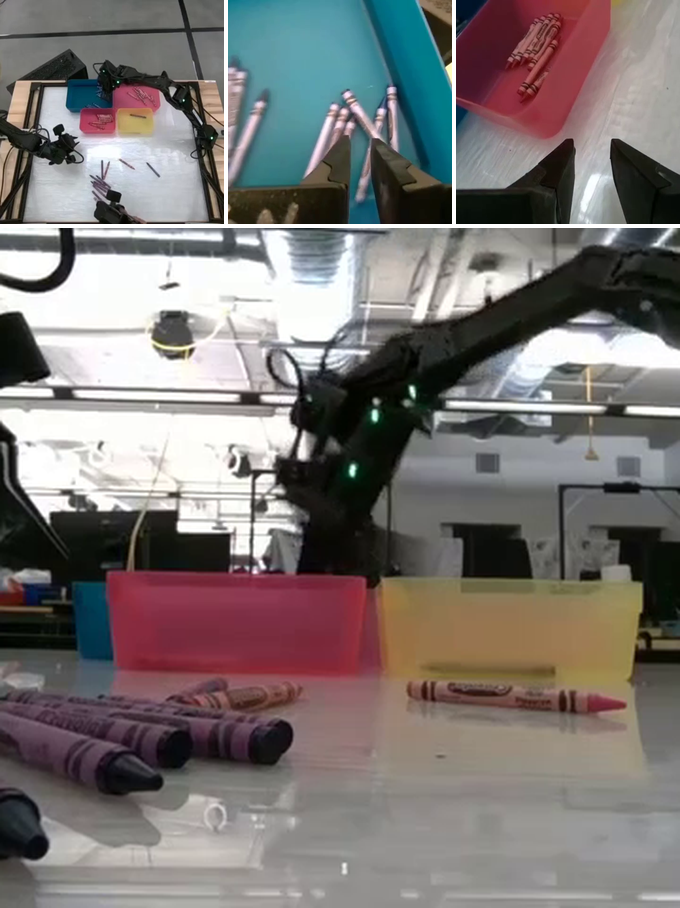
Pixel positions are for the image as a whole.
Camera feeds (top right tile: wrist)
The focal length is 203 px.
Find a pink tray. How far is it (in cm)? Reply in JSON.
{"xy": [559, 93], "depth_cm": 16.8}
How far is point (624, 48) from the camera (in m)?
0.23
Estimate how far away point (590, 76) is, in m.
0.22
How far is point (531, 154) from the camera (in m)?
0.19
